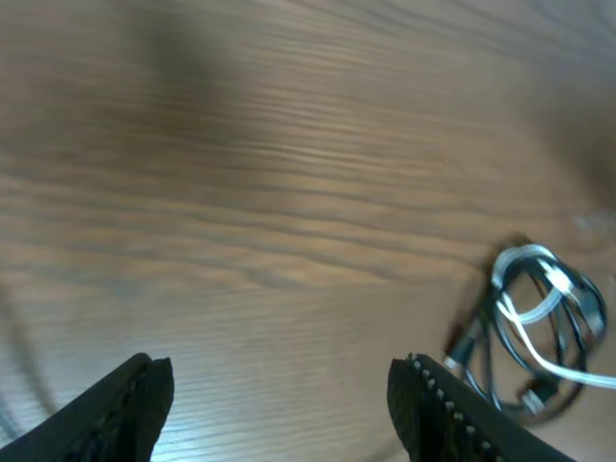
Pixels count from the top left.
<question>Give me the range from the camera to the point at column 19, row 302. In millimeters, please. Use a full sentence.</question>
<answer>The image puts the point at column 19, row 302 at a depth of 200 mm.</answer>
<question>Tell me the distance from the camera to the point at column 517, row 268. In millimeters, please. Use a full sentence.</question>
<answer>The point at column 517, row 268 sits 339 mm from the camera.</answer>
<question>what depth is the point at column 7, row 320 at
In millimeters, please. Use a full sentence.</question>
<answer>Along the camera's viewing axis, the point at column 7, row 320 is 197 mm out.</answer>
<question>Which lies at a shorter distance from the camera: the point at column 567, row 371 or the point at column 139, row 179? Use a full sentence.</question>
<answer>Comparing the point at column 567, row 371 with the point at column 139, row 179, the nearer to the camera is the point at column 139, row 179.</answer>
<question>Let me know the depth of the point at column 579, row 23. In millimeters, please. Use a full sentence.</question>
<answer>The camera sees the point at column 579, row 23 at a depth of 432 mm.</answer>
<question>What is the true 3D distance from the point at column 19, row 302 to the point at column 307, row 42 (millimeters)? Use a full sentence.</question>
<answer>The point at column 19, row 302 and the point at column 307, row 42 are 240 mm apart.</answer>
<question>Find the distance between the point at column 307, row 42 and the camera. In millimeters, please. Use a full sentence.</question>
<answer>From the lens, the point at column 307, row 42 is about 292 mm away.</answer>
